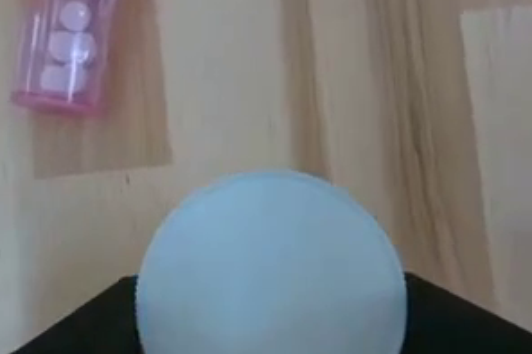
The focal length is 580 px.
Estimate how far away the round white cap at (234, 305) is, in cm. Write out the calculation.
Real size ≈ 4.3 cm
Edge pixels: (137, 305), (405, 305)
Size in pixels = 405 - 137 = 268 px
Distance from the camera = focal length * real size / size in pixels = 580 * 4.3 / 268 = 9.3 cm
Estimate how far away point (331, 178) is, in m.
0.165
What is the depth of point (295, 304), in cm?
9.3
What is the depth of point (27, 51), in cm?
16.1
